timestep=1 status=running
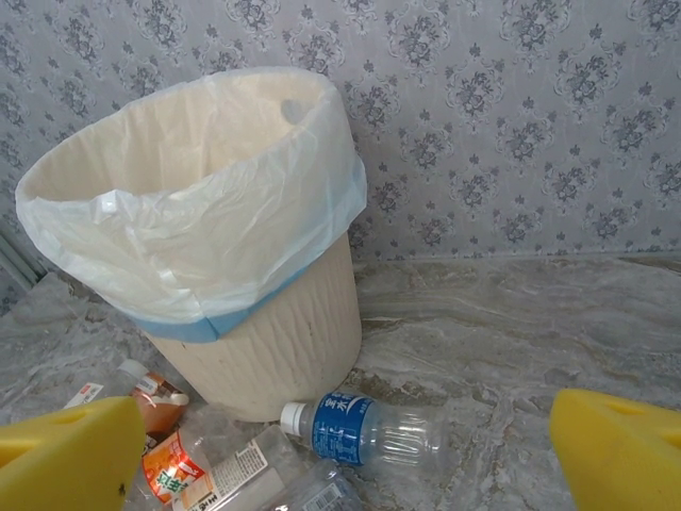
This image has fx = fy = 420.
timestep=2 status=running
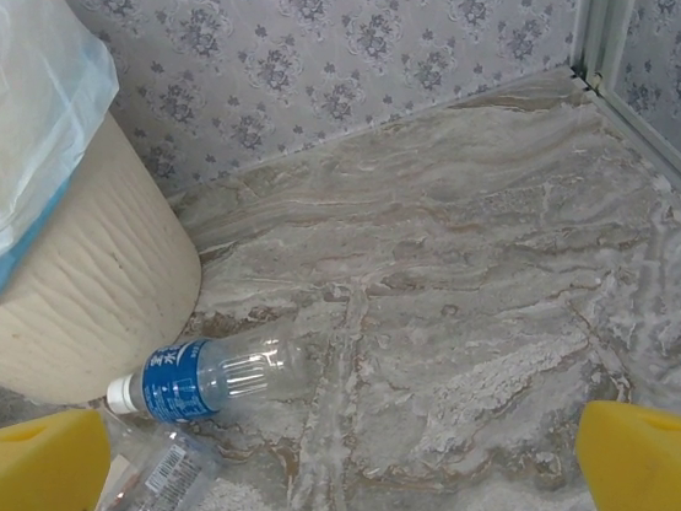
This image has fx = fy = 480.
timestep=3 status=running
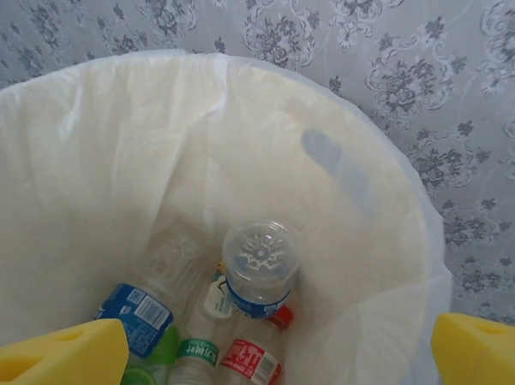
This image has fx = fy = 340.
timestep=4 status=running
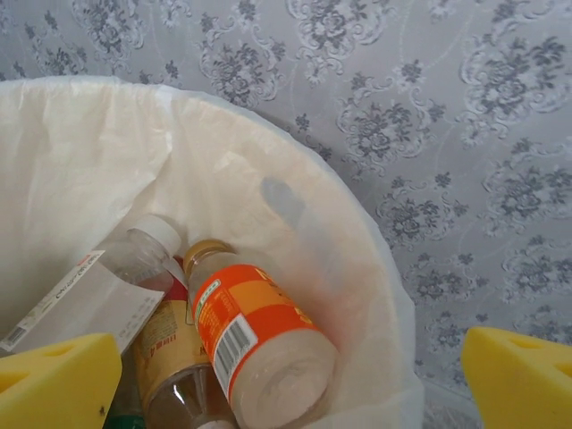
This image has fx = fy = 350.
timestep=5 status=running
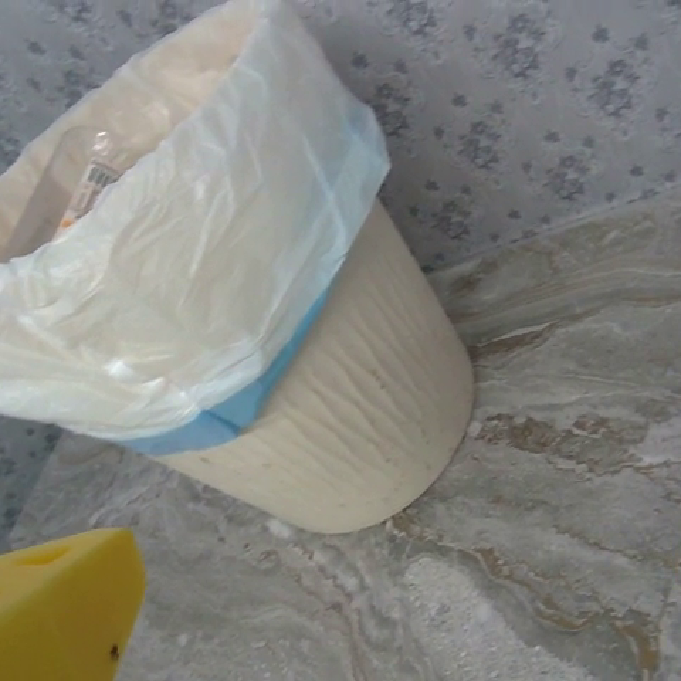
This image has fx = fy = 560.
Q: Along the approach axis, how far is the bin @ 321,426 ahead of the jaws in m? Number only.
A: 0.191
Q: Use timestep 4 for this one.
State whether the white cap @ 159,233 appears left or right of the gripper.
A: left
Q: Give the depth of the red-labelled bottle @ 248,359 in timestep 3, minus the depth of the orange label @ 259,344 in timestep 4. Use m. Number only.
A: 0.177
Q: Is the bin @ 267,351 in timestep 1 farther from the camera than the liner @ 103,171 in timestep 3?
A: Yes
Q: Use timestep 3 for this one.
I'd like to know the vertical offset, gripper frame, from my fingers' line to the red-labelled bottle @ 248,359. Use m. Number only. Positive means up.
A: -0.214
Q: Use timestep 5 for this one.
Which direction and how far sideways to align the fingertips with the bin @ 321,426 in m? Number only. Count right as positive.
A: -0.049
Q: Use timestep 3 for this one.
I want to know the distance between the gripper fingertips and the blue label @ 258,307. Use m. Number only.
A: 0.252
